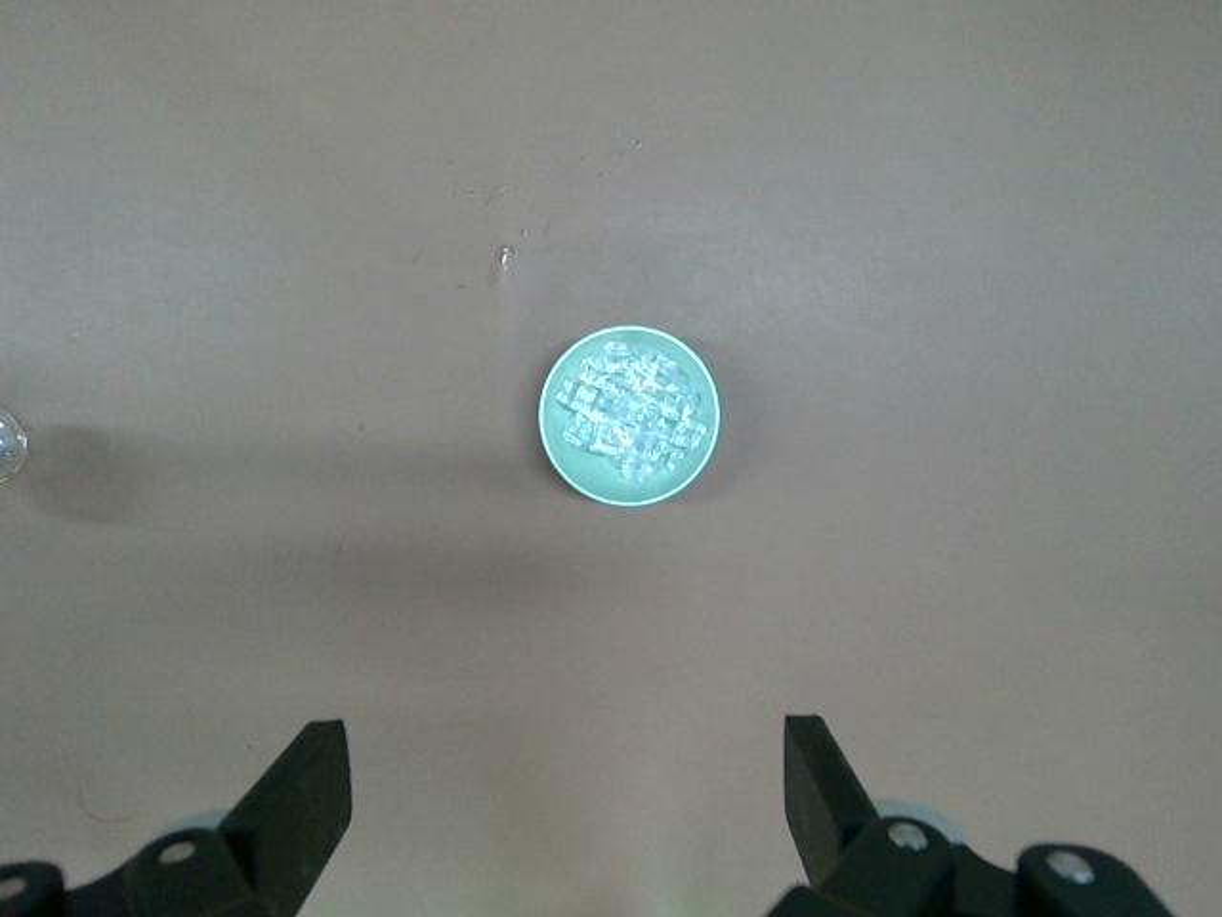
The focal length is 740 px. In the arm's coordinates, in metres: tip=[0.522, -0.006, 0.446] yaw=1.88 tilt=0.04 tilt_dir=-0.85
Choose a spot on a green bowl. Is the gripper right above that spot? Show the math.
Green bowl: pixel (592, 476)
Going straight down, the gripper lands at: (614, 467)
Offset right in the picture ≈ -0.017 m
Offset up in the picture ≈ -0.007 m
Picture right, in the arm's axes = (cos(yaw), sin(yaw)) = (cos(1.88), sin(1.88)) = (-0.304, 0.953)
Picture up, in the arm's axes = (-sin(yaw), cos(yaw)) = (-0.953, -0.304)
Move = offset right * picture right + offset up * picture up = -0.017 * (-0.304, 0.953) + (-0.007) * (-0.953, -0.304) = (0.012, -0.014) m
Goal = tip + move = (0.522, -0.006) + (0.012, -0.014) = (0.534, -0.020) m
Distance to move = sqrt(0.012^2 + (-0.014)^2) = 0.018 m
Lined up (within 0.02 m)? 0.018 < 0.02, so yes
